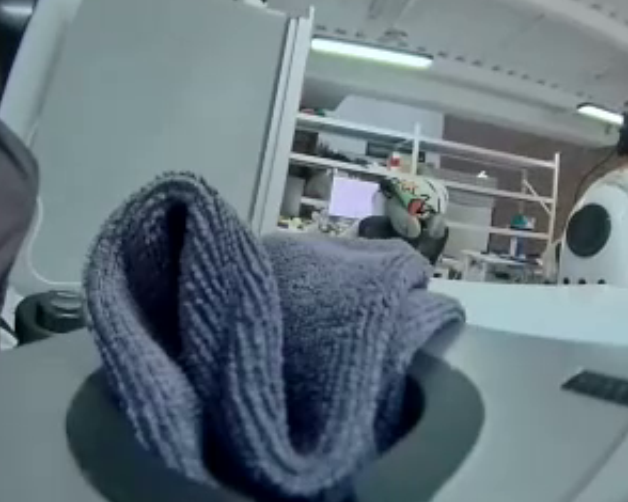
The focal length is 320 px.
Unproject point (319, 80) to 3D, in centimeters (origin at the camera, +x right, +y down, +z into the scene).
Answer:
(10.9, -200.1, 347.8)

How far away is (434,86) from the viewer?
366.3 centimetres

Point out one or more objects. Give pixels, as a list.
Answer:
- cloth [261, 336]

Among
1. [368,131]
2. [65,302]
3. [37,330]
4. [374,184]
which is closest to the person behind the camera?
[37,330]

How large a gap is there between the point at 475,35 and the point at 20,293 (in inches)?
151.94

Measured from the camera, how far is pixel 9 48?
0.352 ft

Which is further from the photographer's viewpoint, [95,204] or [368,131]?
[368,131]

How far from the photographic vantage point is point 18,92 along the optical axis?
0.452 meters

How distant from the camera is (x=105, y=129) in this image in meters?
0.538

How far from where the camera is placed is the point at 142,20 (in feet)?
1.616

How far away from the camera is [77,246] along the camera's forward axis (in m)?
0.581

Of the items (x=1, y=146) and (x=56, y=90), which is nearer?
(x=1, y=146)

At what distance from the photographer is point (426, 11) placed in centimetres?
241.0

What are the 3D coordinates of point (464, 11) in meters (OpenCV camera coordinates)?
(1.483, -2.022, 2.293)

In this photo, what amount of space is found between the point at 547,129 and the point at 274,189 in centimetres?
505.6

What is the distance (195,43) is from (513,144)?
204.39 inches

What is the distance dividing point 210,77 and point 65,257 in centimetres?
49.3

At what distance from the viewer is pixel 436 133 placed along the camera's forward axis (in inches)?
171.90
